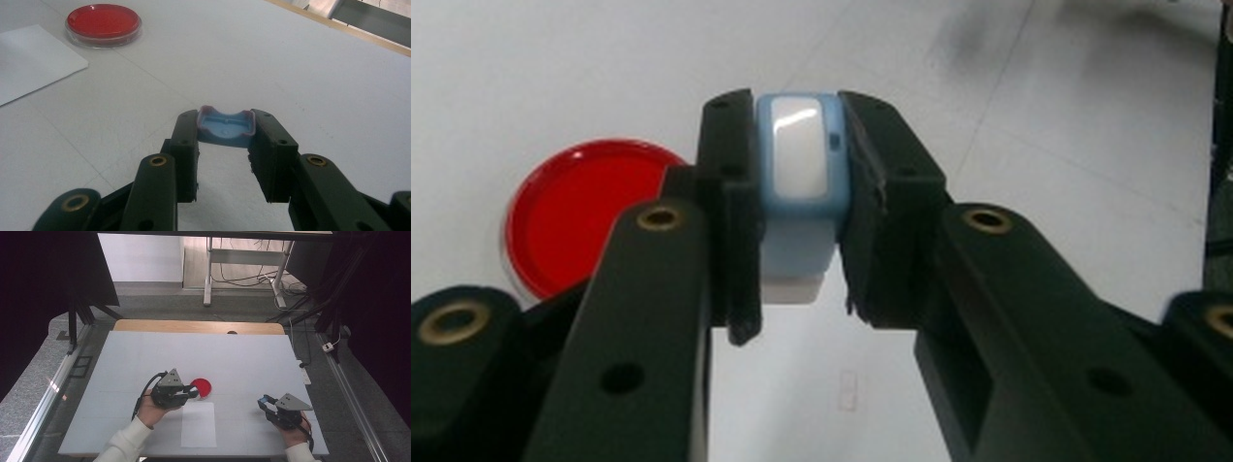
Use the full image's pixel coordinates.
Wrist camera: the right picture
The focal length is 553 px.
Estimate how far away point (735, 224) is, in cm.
8.4
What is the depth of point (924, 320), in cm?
8.7
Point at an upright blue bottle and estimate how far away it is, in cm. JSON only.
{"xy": [797, 184], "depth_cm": 9.8}
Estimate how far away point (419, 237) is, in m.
0.211
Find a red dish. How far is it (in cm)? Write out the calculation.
Pixel: (580, 212)
Edges: (513, 281), (629, 139)
Apparent span = √((629 − 513)² + (281 − 139)²) = 183 px
True span ≈ 7.1 cm
Depth = focal length × true span / apparent span = 553 × 7.1 / 183 = 21.5 cm
